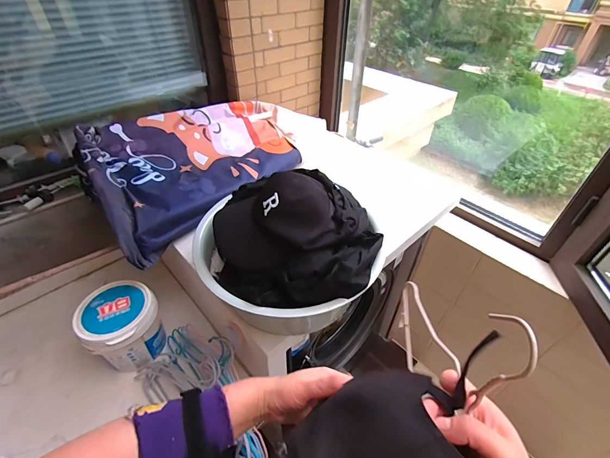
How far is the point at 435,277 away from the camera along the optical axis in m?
1.201

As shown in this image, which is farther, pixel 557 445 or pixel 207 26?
pixel 557 445

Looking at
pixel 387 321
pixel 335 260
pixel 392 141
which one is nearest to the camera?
pixel 335 260

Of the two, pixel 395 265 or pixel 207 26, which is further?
pixel 395 265

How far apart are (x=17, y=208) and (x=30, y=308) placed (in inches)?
13.57

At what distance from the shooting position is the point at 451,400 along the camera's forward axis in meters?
0.277

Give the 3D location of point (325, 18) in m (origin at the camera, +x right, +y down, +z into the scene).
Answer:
(0.079, -0.788, 1.162)

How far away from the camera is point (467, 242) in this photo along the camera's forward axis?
3.507ft

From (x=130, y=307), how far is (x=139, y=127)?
517 millimetres

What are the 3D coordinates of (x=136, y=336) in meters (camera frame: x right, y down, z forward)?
(-0.406, 0.259, 0.747)

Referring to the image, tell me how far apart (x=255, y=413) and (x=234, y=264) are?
284 millimetres

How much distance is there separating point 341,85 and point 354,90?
61mm

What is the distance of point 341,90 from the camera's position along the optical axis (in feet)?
4.414

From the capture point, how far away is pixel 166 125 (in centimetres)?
95.4

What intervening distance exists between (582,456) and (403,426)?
4.835 ft

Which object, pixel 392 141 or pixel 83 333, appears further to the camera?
pixel 392 141

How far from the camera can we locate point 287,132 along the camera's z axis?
1.114m

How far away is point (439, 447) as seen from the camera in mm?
224

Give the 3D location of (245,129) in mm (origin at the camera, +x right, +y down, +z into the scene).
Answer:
(-204, -341, 1059)

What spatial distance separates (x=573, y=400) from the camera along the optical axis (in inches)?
45.86

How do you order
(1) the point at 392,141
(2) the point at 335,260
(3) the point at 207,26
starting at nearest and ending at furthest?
(2) the point at 335,260, (3) the point at 207,26, (1) the point at 392,141

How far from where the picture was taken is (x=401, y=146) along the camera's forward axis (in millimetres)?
2048

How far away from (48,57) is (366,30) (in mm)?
1161
